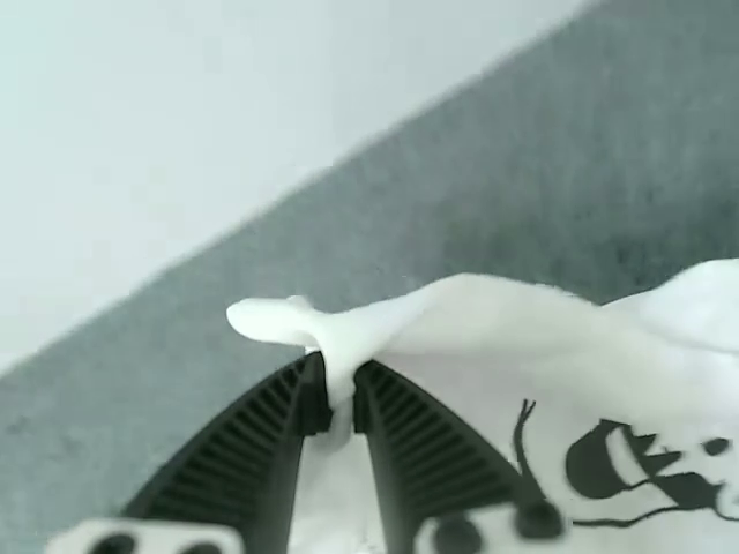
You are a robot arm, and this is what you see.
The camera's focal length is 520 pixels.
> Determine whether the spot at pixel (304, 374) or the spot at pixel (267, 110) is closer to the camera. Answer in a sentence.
From the camera's viewpoint, the closer of the spot at pixel (304, 374) and the spot at pixel (267, 110) is the spot at pixel (304, 374).
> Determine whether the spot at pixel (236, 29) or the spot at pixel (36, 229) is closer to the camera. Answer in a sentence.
From the camera's viewpoint, the closer of the spot at pixel (236, 29) and the spot at pixel (36, 229) is the spot at pixel (236, 29).
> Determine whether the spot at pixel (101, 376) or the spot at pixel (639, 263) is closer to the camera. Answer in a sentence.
From the camera's viewpoint, the closer of the spot at pixel (101, 376) and the spot at pixel (639, 263) is the spot at pixel (639, 263).
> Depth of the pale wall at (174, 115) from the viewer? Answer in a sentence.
The z-distance from the camera to the pale wall at (174, 115) is 34.9 cm.
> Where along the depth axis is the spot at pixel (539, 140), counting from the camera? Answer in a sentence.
Along the camera's viewing axis, the spot at pixel (539, 140) is 39.4 cm out.
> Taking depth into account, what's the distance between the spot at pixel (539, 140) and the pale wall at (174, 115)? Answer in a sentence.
The direct distance between the spot at pixel (539, 140) and the pale wall at (174, 115) works out to 26.2 cm.
